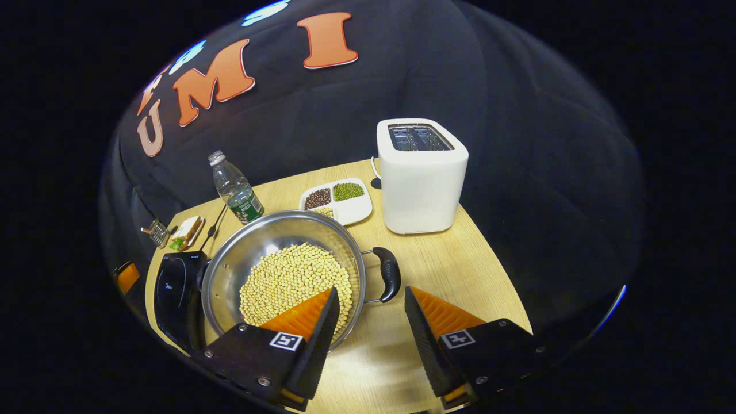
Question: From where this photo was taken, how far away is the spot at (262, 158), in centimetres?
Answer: 56.2 cm

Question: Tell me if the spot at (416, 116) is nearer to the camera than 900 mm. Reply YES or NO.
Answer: YES

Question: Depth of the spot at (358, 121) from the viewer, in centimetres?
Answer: 54.2 cm

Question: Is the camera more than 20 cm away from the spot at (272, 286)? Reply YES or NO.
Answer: YES

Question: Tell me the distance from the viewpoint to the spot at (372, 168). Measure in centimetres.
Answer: 53.2 cm

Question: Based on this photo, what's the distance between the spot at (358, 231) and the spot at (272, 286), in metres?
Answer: 0.193 m

